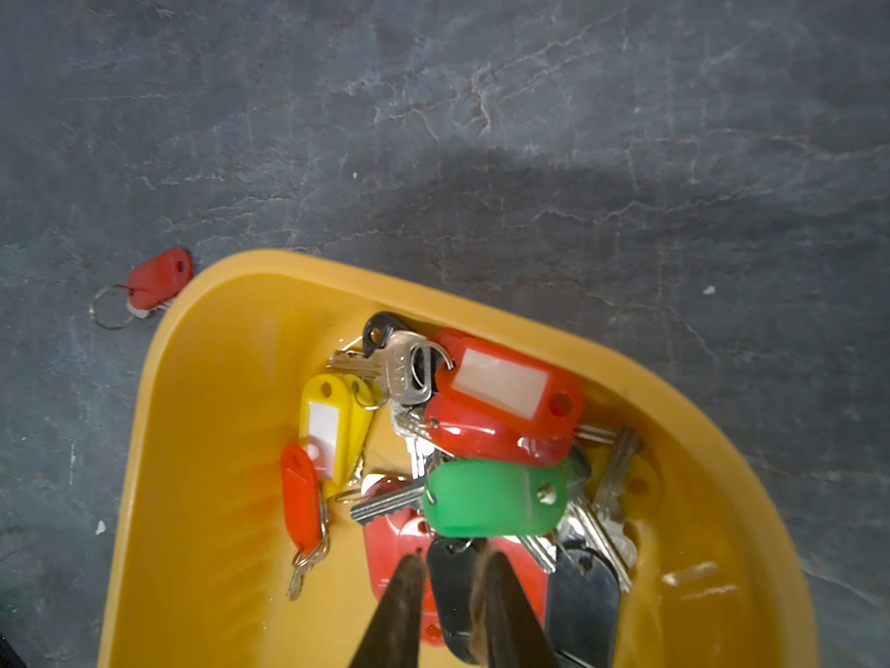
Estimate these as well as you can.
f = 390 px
Query: In the wrist cam, what up/down offset separates the end effector's pointing axis from the black-tagged key near (585, 594) (cm)?
Result: Jog 3.5 cm down.
Query: Please report the left/right offset of the black-tagged key near (585, 594) from the gripper. Answer in cm.
Result: From here, 4.2 cm right.
Query: Check the distance from my fingertips to the green-tagged key near (482, 498). Answer in cm.
Result: Close to 3.1 cm.
